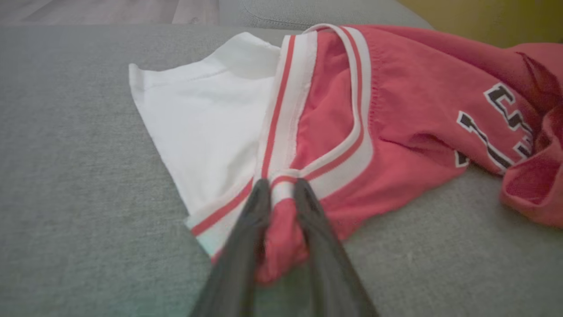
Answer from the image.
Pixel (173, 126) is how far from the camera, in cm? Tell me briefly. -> It's 12.4 centimetres away.
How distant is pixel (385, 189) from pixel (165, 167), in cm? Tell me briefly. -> They're about 11.2 centimetres apart.
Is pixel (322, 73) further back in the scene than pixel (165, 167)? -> yep
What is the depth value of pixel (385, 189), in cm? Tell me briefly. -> Depth: 10.8 centimetres.
